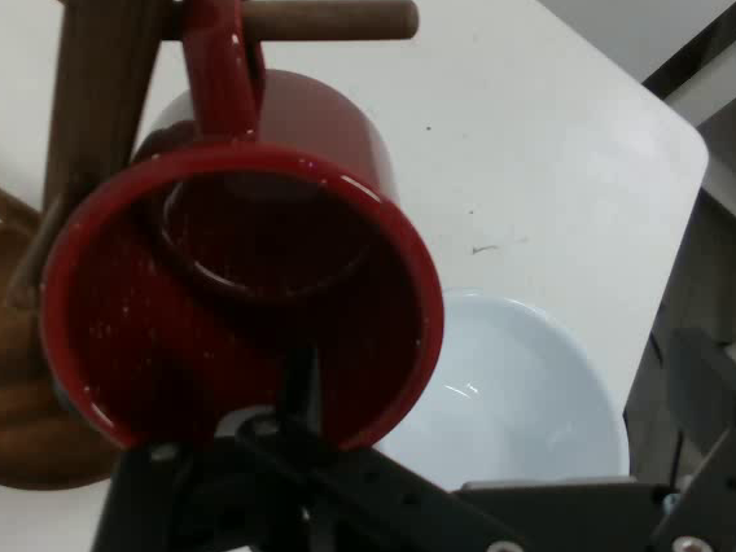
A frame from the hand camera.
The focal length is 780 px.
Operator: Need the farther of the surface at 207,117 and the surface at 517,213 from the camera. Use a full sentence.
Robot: Given the surface at 207,117 and the surface at 517,213, the farther one from the lens is the surface at 517,213.
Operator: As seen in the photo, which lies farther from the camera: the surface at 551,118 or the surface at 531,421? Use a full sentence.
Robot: Of the surface at 551,118 and the surface at 531,421, the more remote from the camera is the surface at 551,118.
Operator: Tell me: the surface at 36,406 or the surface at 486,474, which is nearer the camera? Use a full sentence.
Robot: Of the two, the surface at 36,406 and the surface at 486,474, the one nearest the camera is the surface at 36,406.
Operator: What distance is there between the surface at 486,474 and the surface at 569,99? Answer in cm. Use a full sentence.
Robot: Going straight from the surface at 486,474 to the surface at 569,99 covers 32.1 cm.
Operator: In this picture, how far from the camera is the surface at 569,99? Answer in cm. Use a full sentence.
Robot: The surface at 569,99 is at a depth of 60.6 cm.
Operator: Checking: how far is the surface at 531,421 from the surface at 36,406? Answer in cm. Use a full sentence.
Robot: A string stretched from the surface at 531,421 to the surface at 36,406 would measure 24.8 cm.
